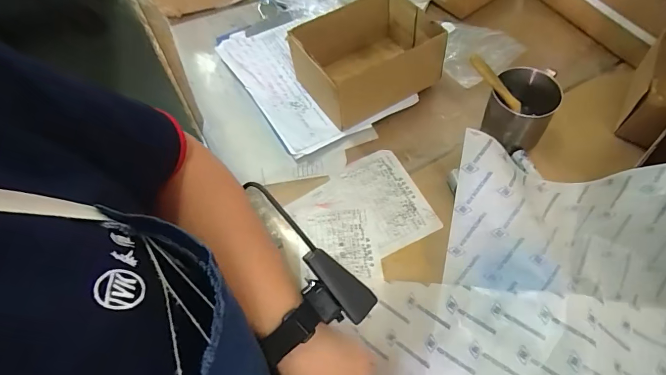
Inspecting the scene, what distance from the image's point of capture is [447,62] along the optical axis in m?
0.629

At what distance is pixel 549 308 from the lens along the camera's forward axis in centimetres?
35.8

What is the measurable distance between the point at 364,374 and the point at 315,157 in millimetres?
320

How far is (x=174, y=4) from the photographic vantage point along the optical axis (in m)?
0.798

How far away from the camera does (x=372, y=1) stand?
24.50 inches

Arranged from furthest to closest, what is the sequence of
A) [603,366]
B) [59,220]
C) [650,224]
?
1. [650,224]
2. [603,366]
3. [59,220]

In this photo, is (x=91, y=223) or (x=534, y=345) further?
(x=534, y=345)

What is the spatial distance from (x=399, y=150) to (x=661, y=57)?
0.426 metres

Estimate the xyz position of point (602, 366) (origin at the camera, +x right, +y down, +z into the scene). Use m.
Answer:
(0.258, 0.171, 0.335)

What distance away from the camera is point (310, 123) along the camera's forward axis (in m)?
0.598

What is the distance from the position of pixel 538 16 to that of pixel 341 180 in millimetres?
520

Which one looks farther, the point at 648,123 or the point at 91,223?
the point at 648,123

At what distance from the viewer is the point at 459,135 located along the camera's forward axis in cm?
56.0

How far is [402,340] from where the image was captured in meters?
0.410

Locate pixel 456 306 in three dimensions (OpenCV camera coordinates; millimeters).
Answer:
(132, 126, 391)

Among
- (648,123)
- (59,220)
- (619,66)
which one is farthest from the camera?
(619,66)

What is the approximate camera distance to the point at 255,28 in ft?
2.429

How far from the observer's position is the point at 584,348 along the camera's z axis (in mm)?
342

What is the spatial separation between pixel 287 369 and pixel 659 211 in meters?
0.402

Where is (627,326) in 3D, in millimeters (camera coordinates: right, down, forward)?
(301, 141, 357)

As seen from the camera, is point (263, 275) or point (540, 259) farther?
point (540, 259)

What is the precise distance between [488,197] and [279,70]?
0.426 metres

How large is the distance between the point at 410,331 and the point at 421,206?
17.2 centimetres
